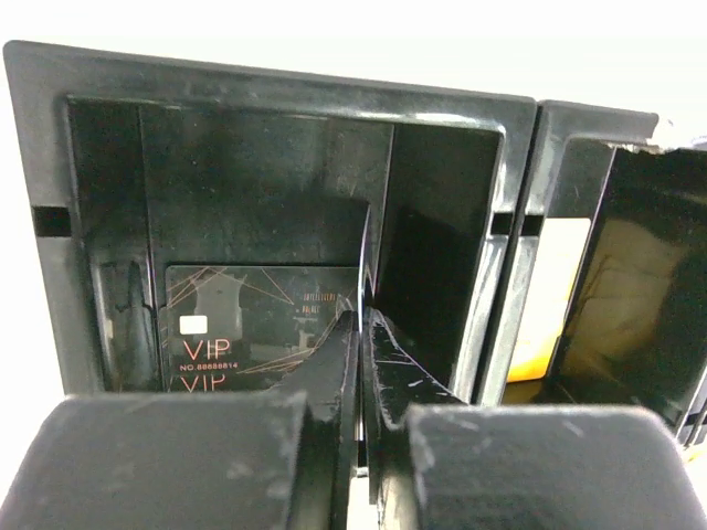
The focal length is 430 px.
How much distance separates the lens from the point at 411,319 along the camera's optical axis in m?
0.17

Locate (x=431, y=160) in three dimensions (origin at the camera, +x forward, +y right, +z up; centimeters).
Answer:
(15.1, 2.5, 3.7)

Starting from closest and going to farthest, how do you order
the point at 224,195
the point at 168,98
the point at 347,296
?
1. the point at 168,98
2. the point at 224,195
3. the point at 347,296

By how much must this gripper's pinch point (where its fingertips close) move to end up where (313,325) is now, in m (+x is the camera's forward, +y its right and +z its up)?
(0.054, -0.023, -0.009)

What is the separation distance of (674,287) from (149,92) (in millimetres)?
215

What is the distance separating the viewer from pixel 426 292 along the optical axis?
155mm

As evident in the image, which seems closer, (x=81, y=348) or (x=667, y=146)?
(x=81, y=348)

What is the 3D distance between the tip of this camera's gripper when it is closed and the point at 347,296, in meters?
0.05

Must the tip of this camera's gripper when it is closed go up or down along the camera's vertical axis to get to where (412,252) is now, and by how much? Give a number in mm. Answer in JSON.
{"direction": "up", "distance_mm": 24}

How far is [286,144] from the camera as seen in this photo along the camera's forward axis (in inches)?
6.71

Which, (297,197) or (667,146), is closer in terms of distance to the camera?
(667,146)

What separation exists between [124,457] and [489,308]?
11.7 cm

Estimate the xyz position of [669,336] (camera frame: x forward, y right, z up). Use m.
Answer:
(0.193, 0.141, -0.032)

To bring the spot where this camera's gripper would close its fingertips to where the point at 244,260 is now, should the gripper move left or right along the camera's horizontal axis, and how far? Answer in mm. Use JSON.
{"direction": "left", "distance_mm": 49}

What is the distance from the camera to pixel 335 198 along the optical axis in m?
0.18

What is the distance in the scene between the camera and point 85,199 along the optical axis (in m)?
0.09

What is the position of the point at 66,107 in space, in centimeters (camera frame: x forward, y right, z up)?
(8.4, -5.7, 3.1)

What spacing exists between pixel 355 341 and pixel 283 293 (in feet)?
0.29

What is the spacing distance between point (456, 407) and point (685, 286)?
20.4 cm

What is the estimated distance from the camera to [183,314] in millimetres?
183

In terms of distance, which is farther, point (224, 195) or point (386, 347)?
point (224, 195)

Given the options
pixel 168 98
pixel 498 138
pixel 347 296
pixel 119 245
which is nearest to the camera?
pixel 168 98

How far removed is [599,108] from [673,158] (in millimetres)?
103

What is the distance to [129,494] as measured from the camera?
3.0 cm

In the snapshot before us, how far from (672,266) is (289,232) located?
17.1 cm

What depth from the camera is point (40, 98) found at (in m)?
0.08

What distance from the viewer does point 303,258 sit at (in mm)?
190
